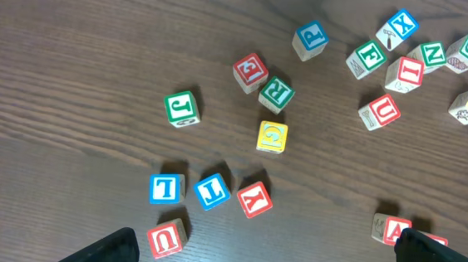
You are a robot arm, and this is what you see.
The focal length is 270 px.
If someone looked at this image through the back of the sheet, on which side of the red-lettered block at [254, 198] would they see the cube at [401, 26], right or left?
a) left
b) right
a)
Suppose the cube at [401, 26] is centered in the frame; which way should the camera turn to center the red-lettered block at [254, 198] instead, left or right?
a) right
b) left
b)
